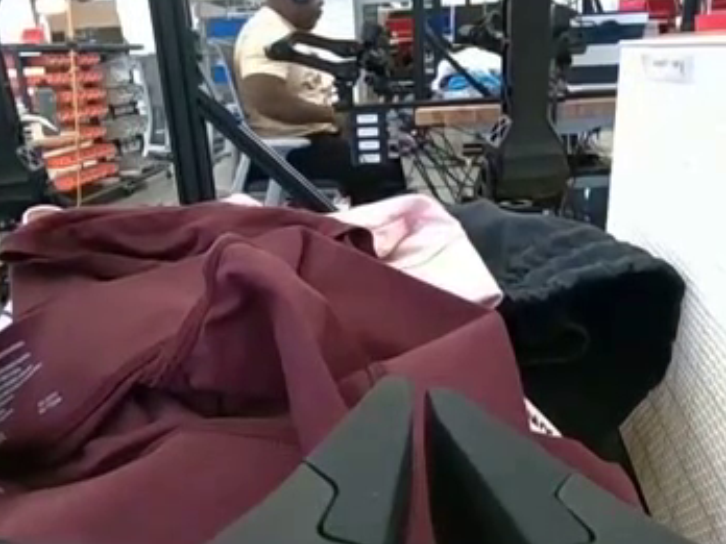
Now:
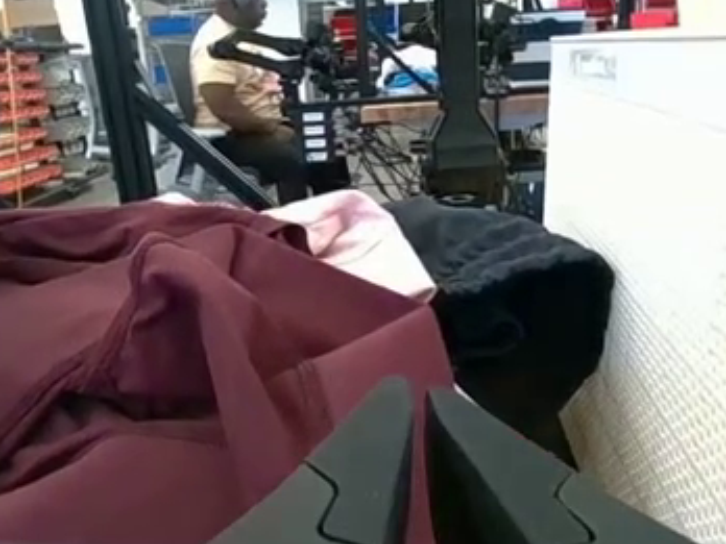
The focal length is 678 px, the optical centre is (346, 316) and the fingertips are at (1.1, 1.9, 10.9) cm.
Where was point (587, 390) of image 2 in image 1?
[651, 402]
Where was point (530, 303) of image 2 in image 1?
[597, 311]
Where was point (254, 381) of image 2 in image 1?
[328, 382]
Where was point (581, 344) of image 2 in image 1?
[647, 355]
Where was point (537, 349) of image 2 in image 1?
[602, 358]
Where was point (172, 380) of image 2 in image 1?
[243, 377]
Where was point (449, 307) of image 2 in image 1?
[515, 313]
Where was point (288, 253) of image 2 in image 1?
[356, 256]
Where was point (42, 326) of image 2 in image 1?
[117, 321]
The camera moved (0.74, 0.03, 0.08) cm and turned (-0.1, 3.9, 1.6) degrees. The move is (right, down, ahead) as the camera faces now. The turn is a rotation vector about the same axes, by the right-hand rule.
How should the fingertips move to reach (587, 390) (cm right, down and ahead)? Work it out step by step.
In image 1: (651, 402)
Lens distortion: small, but the point shifts too little to triangulate reliably
Depth by eye ≈ 33.0 cm
Right of the camera = (x - centre x) · depth / focal length = (587 - 346) · 33.0 / 678 = 11.7 cm
Down from the camera = (y - centre y) · depth / focal length = (390 - 316) · 33.0 / 678 = 3.6 cm
Offset = (right, down, depth) - fingertips = (11.7, 3.6, 33.0) - (1.1, 1.9, 10.9) = (10.6, 1.7, 22.1) cm
Would closing now pinch that exact spot? no
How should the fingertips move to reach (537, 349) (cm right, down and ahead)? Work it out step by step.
In image 1: (602, 358)
Lens distortion: small, but the point shifts too little to triangulate reliably
Depth by eye ≈ 29.4 cm
Right of the camera = (x - centre x) · depth / focal length = (537 - 346) · 29.4 / 678 = 8.3 cm
Down from the camera = (y - centre y) · depth / focal length = (349 - 316) · 29.4 / 678 = 1.4 cm
Offset = (right, down, depth) - fingertips = (8.3, 1.4, 29.4) - (1.1, 1.9, 10.9) = (7.2, -0.5, 18.5) cm
Would closing now pinch that exact spot? no
